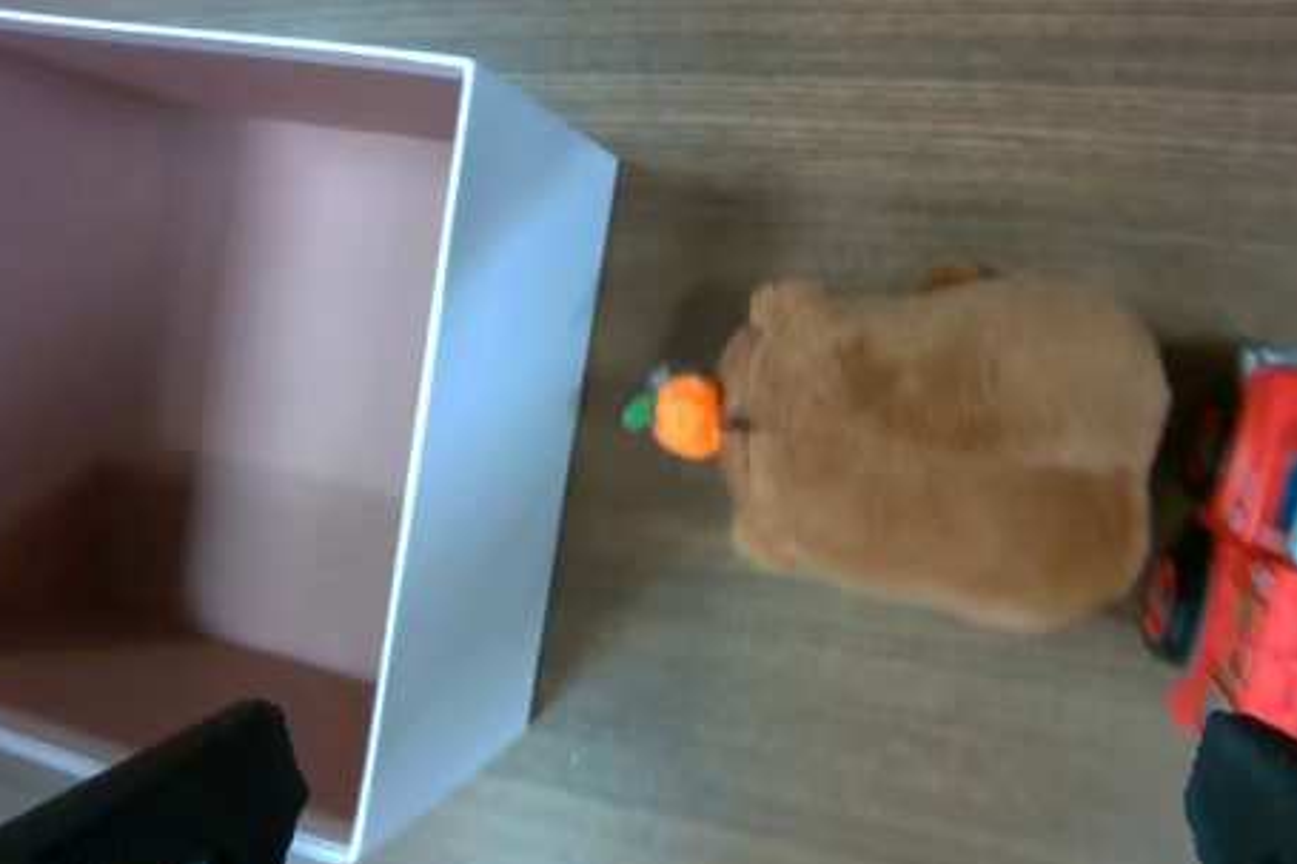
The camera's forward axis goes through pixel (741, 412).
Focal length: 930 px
so where's the small orange toy relative to the camera? x, y, z please, in millimetres, axes x right, y down, z forward. -> (-17, -2, 242)
What is the position of the brown plush in millimetres, measured from the camera along the axes x right, y down, z forward? -> (43, 0, 192)
